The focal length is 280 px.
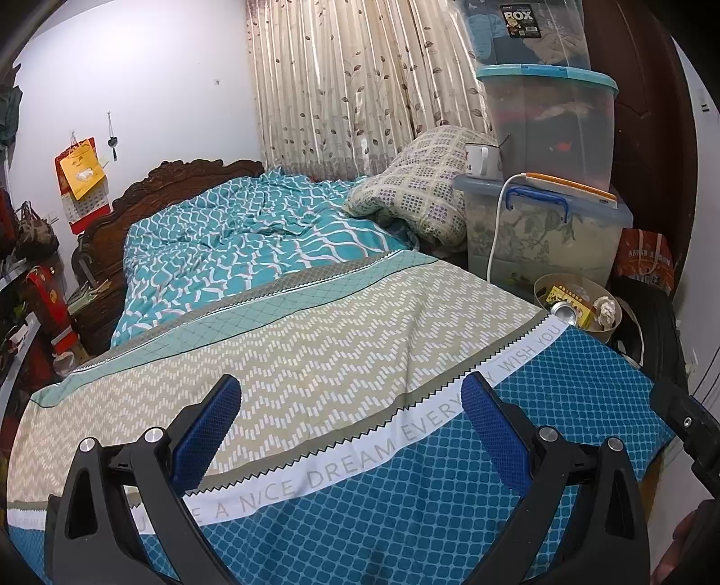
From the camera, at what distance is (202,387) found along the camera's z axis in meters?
0.36

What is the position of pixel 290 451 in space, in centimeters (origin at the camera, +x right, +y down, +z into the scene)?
(-6.7, 16.0, 26.1)

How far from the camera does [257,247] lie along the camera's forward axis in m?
1.01

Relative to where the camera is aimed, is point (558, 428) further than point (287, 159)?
No

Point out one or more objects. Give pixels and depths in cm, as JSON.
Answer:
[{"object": "bed", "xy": [315, 324], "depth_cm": 46.7}]

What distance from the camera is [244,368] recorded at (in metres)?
0.39

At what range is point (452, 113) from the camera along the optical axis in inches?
40.51

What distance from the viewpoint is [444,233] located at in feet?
2.28

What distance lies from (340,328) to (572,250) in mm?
533

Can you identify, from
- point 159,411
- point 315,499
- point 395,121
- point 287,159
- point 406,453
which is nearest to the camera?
point 315,499

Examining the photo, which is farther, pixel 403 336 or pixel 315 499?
pixel 403 336

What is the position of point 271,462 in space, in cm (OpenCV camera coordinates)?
(-8.6, 17.0, 25.0)

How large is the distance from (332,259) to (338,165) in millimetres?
1254

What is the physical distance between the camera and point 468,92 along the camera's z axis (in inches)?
35.57

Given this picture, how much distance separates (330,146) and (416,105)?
69.0 centimetres

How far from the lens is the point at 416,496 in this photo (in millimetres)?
199

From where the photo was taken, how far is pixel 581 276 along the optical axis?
1.549ft

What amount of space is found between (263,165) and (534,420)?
2585mm
